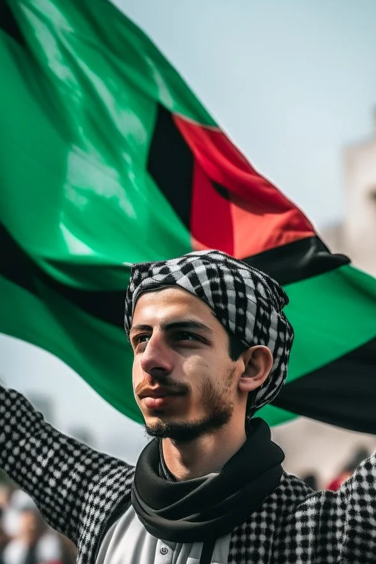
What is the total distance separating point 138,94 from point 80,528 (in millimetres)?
2061

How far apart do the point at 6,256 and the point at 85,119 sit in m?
0.69

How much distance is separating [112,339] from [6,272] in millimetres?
447

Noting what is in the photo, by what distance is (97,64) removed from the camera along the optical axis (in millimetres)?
4053

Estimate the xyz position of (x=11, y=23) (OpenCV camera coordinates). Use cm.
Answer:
(-68, -99, 389)

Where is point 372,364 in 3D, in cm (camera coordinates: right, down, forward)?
(67, 30, 370)

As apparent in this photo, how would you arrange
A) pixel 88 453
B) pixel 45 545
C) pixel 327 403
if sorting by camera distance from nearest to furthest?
pixel 88 453
pixel 327 403
pixel 45 545

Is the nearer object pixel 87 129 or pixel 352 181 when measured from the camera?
pixel 87 129

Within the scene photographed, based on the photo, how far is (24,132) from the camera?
3.80 meters

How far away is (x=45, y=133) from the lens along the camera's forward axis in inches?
152

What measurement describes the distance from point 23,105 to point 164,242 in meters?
0.74

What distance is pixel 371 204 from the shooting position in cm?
6341

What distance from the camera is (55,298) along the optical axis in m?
3.67

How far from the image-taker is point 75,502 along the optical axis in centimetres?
263

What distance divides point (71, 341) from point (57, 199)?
0.56m

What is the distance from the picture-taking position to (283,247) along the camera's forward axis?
3.87 metres

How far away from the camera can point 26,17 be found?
394 cm

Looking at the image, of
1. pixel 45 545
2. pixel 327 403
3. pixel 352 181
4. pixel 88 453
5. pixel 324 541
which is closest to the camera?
pixel 324 541

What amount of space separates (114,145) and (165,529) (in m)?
2.03

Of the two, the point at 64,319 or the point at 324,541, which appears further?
the point at 64,319

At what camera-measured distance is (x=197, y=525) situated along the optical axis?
7.46 feet

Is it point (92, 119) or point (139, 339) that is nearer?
point (139, 339)

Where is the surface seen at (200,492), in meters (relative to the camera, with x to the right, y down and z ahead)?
(0.03, 0.48, 2.29)
